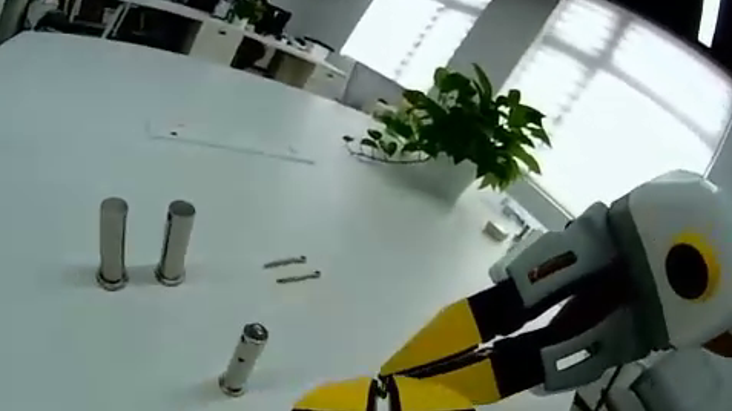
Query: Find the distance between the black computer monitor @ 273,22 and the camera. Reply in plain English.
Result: Approximately 297.1 centimetres.
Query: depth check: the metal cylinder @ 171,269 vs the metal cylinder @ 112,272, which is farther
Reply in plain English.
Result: The metal cylinder @ 171,269 lies farther out.
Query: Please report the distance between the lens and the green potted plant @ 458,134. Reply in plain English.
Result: Its depth is about 75.6 centimetres.
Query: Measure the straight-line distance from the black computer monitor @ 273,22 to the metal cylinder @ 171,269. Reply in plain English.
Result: approx 382.7 centimetres
